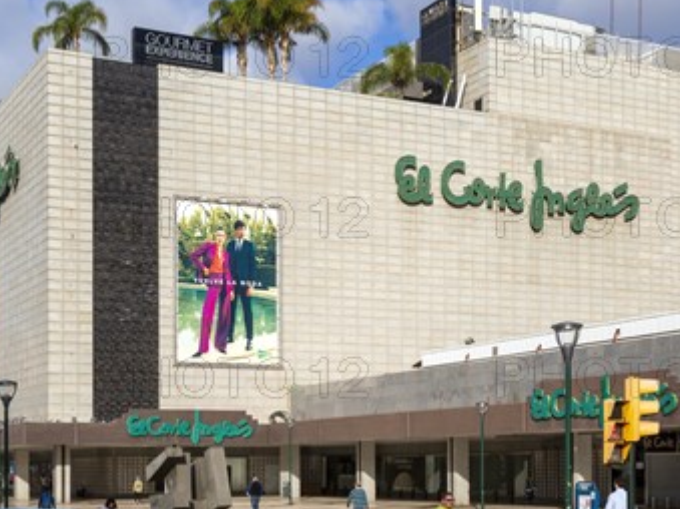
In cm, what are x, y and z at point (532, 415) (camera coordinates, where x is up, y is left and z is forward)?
(-727, -865, 6104)

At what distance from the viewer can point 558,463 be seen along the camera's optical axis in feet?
224

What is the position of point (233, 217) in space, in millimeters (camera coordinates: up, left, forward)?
(2182, 6252, 79399)

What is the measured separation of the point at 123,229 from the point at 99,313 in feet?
16.3

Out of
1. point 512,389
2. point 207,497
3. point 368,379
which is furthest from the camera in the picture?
point 368,379

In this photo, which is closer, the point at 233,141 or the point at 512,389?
the point at 512,389

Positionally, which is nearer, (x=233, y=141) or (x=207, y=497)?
(x=207, y=497)

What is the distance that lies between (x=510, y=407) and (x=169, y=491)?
69.2ft

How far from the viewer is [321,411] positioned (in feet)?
258

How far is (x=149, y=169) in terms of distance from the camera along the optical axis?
77354mm

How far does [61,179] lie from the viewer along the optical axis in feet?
246

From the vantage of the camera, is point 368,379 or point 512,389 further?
point 368,379

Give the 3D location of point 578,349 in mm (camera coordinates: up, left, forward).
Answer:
(-4314, -10786, 61536)

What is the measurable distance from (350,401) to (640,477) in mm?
19209

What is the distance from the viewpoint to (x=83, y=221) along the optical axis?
75.4 m

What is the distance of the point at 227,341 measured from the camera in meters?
79.0

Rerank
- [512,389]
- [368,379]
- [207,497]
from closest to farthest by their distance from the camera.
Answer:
[207,497] → [512,389] → [368,379]

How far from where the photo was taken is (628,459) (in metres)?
20.4

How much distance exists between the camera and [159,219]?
3046 inches

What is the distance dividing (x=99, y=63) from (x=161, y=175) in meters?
7.24

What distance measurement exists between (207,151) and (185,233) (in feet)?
16.7

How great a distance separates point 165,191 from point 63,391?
42.1 ft

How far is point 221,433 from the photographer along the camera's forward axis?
255ft
